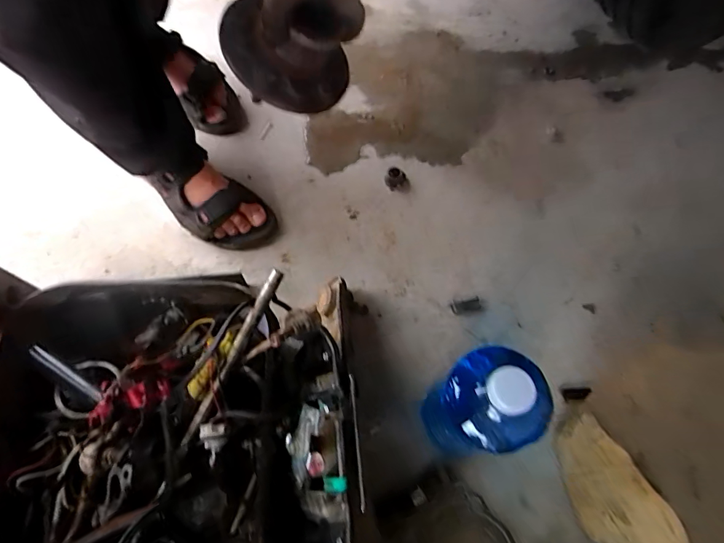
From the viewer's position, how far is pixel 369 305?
67.9 centimetres

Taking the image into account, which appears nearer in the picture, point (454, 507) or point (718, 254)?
point (454, 507)

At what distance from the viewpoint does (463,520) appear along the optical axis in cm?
57.2

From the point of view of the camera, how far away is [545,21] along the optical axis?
0.973 metres

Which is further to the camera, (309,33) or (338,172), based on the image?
(338,172)

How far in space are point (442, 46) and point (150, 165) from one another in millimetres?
620

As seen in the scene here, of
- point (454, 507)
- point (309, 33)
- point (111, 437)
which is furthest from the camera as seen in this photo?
point (454, 507)

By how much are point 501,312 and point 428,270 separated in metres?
0.130

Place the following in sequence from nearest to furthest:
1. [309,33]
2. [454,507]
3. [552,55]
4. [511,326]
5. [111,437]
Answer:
[309,33] → [111,437] → [454,507] → [511,326] → [552,55]

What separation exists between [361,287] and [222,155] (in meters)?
0.345

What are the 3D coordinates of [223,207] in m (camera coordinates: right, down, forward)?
(-0.212, -0.098, 0.671)

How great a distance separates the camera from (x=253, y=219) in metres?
0.691

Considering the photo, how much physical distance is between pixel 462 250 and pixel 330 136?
318mm

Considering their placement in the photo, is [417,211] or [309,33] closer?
[309,33]

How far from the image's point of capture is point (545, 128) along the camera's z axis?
2.722ft

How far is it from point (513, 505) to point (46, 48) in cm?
72.3

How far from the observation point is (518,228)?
717 mm

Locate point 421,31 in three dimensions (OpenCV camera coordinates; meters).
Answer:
(0.122, -0.494, 0.900)

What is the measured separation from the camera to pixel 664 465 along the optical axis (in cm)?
48.6

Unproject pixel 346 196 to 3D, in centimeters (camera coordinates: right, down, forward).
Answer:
(-2.7, -12.8, 75.1)

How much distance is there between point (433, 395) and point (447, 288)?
0.169 meters

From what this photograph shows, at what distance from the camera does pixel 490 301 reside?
2.242 feet

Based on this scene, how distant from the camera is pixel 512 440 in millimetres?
413
